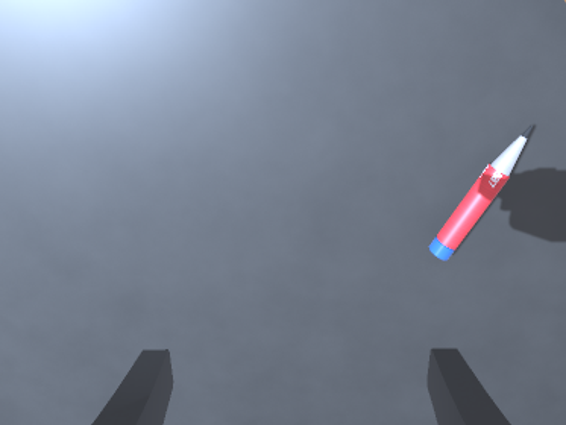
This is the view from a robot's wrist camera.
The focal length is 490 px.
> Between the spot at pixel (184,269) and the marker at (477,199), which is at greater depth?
The spot at pixel (184,269)
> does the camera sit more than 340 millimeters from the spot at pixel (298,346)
Yes
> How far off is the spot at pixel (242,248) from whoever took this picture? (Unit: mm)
394 millimeters
